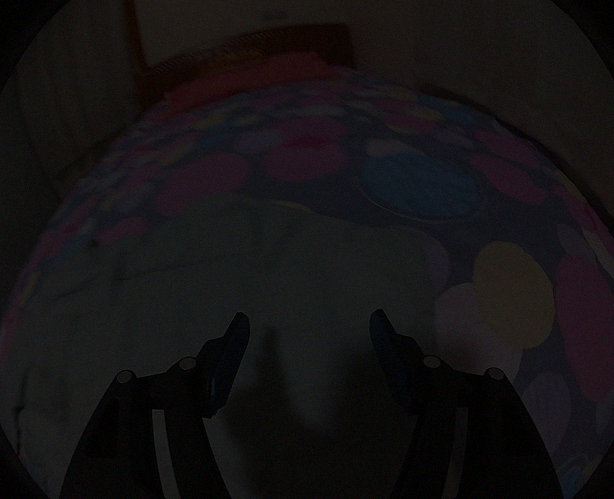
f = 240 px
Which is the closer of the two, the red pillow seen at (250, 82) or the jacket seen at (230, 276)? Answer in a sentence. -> The jacket is nearer.
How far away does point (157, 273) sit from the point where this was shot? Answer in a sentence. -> Point (157, 273) sits about 0.177 m away.
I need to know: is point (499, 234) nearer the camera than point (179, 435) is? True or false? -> False
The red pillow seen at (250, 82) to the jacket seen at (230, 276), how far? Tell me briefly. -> Looks like 1.085 m.
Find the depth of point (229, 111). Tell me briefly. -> Approximately 0.580 m.
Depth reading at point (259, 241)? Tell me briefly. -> Estimated at 0.191 m.
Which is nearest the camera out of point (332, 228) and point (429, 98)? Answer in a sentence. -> The nearer one is point (332, 228).
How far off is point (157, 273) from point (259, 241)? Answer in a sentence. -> That's roughly 0.099 m.
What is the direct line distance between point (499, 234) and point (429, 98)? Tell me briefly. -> Just about 0.615 m.
